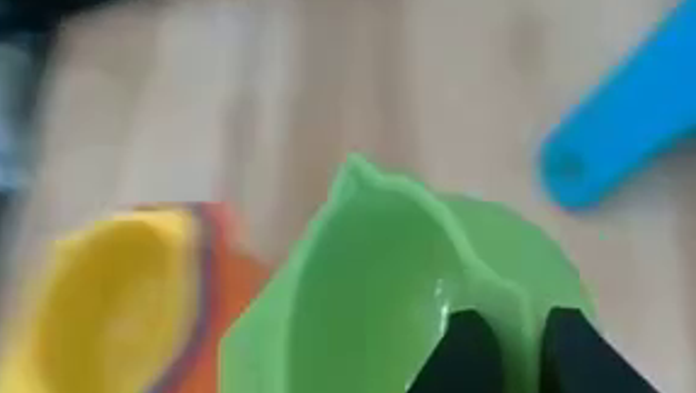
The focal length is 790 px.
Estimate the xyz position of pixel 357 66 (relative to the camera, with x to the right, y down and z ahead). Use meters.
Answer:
(0.005, -0.057, 0.345)

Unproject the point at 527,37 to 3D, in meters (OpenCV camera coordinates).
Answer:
(0.072, -0.063, 0.309)

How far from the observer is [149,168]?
379mm

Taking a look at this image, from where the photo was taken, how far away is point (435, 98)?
0.318 m

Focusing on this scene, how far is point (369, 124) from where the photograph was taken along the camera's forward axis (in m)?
0.328

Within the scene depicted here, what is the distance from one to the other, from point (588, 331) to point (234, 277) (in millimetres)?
190

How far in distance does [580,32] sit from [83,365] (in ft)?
0.718

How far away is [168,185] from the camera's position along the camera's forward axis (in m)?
0.368

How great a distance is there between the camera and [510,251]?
0.371 feet

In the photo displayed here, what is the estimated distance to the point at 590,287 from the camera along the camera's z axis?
0.253 metres

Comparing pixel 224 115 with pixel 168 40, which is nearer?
pixel 224 115

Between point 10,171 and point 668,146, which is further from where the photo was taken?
point 10,171

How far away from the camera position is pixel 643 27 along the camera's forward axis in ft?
0.940

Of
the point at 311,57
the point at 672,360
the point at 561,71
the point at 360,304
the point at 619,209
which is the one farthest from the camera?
the point at 311,57

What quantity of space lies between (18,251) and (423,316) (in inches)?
12.46

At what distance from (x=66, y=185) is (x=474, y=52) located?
0.215m

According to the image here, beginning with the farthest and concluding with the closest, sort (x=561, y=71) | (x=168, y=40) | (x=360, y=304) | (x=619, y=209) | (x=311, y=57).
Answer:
(x=168, y=40), (x=311, y=57), (x=561, y=71), (x=619, y=209), (x=360, y=304)

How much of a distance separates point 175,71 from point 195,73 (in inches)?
0.54

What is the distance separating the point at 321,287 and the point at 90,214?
27.4 cm

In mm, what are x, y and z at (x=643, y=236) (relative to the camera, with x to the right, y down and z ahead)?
(98, 13, 252)

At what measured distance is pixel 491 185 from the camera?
11.37 inches

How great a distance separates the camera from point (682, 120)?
0.245 m

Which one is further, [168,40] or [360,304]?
[168,40]
